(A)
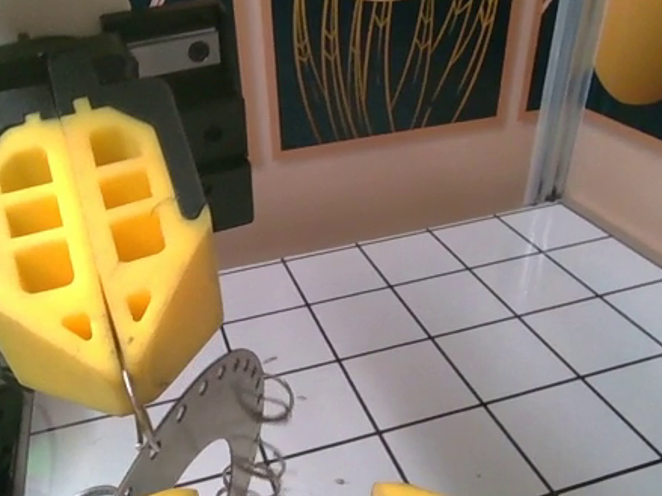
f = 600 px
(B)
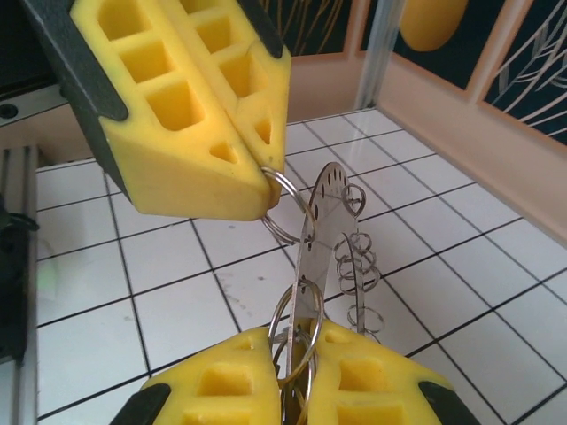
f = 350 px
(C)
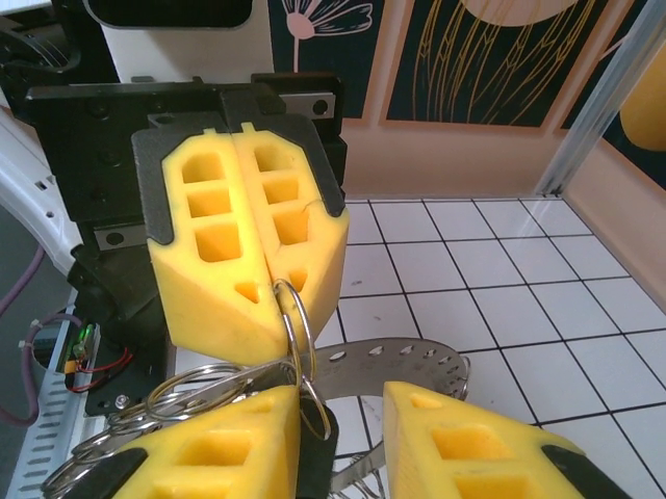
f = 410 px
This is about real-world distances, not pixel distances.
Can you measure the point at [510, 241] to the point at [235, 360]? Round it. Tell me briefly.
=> Around 67 cm, point to point.
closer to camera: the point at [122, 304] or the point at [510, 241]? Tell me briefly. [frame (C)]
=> That would be the point at [122, 304].
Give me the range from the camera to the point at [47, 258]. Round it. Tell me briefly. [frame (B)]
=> Maybe 44 cm.
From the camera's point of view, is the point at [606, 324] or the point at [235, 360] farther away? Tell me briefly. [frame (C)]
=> The point at [606, 324] is the more distant one.
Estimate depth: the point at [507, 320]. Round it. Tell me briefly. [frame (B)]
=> I'd estimate 43 cm.
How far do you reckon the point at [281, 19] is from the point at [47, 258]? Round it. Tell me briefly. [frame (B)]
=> Around 57 cm.
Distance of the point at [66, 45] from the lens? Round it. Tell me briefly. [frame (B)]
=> I'd say 7 cm.
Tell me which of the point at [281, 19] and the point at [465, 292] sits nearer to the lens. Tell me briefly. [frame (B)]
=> I'd say the point at [465, 292].
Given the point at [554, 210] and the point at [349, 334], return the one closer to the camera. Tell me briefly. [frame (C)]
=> The point at [349, 334] sits closer.
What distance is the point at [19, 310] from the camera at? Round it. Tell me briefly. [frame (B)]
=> Depth: 38 cm.
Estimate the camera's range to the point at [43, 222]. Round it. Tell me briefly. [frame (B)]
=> Depth: 49 cm.
